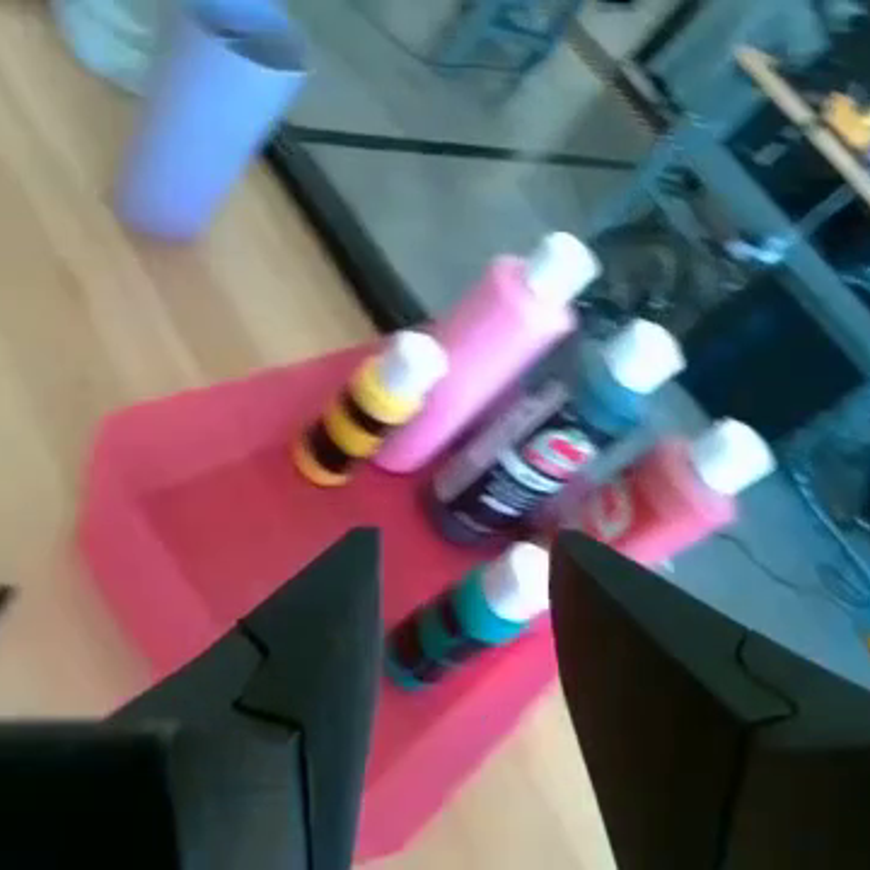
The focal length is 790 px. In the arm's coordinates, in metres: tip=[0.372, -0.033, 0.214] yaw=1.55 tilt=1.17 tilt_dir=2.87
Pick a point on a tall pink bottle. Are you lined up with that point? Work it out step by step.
Tall pink bottle: at (508, 322)
Going straight down, the gripper lands: below the image
Error right in the image ~ 0.112 m
Error up in the image ~ 0.232 m
Image right, in the arm's axes = (cos(yaw), sin(yaw)) = (cos(1.55), sin(1.55)) = (0.021, 1.000)
Image up, in the arm's axes = (-sin(yaw), cos(yaw)) = (-1.000, 0.021)
Move = error right * image right + error up * image up = 0.112 * (0.021, 1.000) + 0.232 * (-1.000, 0.021) = (-0.230, 0.117) m
New position = tip + move = (0.372, -0.033) + (-0.230, 0.117) = (0.142, 0.084) m
Length of the move = sqrt((-0.230)**2 + 0.117**2) = 0.258 m
Lined up (within 0.02 m)? 0.258 >= 0.02, so no
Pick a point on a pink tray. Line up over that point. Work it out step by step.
Pink tray: at (206, 520)
Going straight down, the gripper lands: below the image
Error right in the image ~ 0.020 m
Error up in the image ~ 0.157 m
Image right, in the arm's axes = (cos(yaw), sin(yaw)) = (cos(1.55), sin(1.55)) = (0.021, 1.000)
Image up, in the arm's axes = (-sin(yaw), cos(yaw)) = (-1.000, 0.021)
Move = error right * image right + error up * image up = 0.020 * (0.021, 1.000) + 0.157 * (-1.000, 0.021) = (-0.157, 0.023) m
New position = tip + move = (0.372, -0.033) + (-0.157, 0.023) = (0.215, -0.010) m
Length of the move = sqrt((-0.157)**2 + 0.023**2) = 0.159 m
Already lined up (within 0.02 m)? 0.159 >= 0.02, so no
